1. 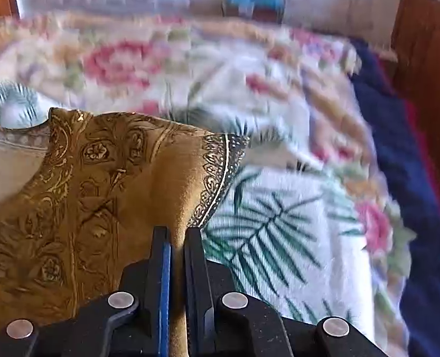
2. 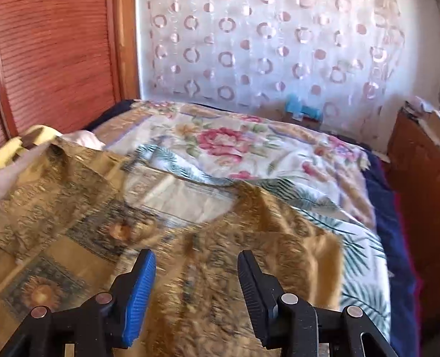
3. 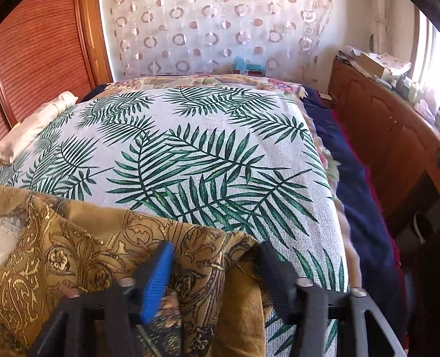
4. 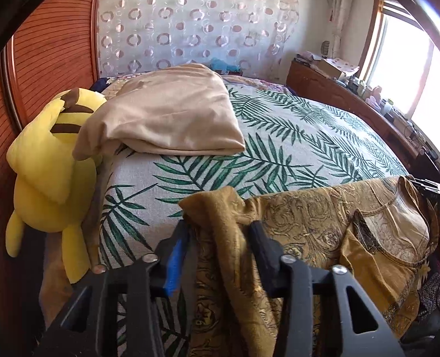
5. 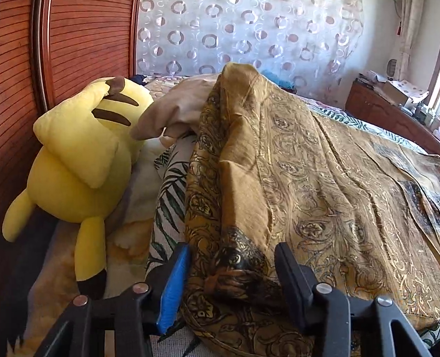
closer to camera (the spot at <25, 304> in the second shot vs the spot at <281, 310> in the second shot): the spot at <281, 310> in the second shot
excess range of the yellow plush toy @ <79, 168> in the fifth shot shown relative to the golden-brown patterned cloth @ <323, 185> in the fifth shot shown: 11 cm
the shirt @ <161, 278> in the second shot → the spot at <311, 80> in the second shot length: 189 cm
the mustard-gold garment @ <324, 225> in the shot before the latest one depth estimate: 13 cm
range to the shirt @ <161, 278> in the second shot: 21 cm
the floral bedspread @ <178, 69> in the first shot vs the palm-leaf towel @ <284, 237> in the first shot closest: the palm-leaf towel
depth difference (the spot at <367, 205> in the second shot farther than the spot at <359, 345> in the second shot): 70 cm
